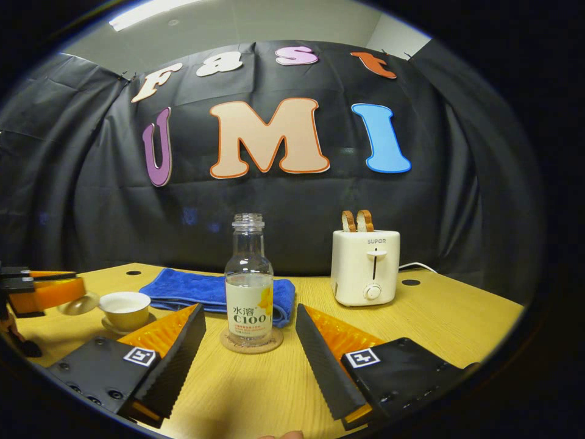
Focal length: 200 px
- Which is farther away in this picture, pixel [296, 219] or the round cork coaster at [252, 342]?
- Pixel [296, 219].
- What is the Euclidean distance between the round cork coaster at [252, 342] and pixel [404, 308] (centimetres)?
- About 30.8 centimeters.
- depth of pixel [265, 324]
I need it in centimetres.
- About 22.3 centimeters.
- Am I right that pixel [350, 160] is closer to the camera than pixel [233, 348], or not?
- Nope.
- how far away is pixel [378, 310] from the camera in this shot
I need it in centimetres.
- About 32.7 centimeters.
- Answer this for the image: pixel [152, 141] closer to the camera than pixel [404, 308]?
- Nope.
